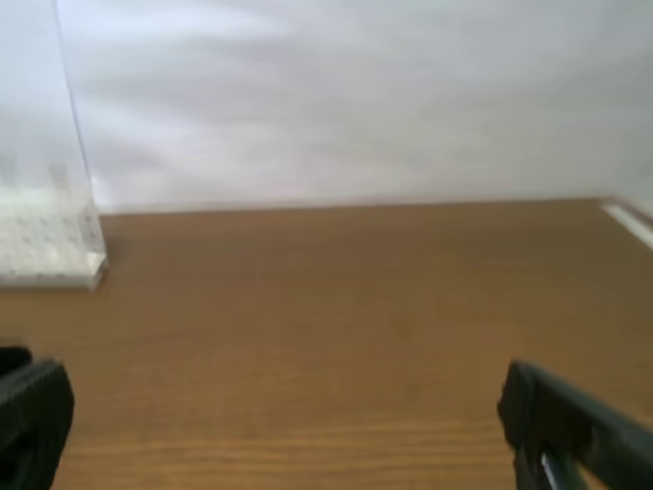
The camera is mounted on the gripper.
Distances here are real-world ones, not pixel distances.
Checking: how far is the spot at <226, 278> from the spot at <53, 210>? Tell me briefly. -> The distance is about 180 millimeters.
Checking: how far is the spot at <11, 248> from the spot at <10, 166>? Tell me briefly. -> The distance is about 195 millimeters.
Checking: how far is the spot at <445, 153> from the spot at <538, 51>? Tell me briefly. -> The distance is about 161 millimeters.
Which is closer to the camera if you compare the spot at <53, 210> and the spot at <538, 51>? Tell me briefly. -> Closer: the spot at <53, 210>
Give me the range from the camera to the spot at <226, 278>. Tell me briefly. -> Looks like 467 millimeters.
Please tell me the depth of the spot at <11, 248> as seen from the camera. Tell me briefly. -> Around 411 millimeters.
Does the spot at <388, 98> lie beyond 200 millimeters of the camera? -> yes
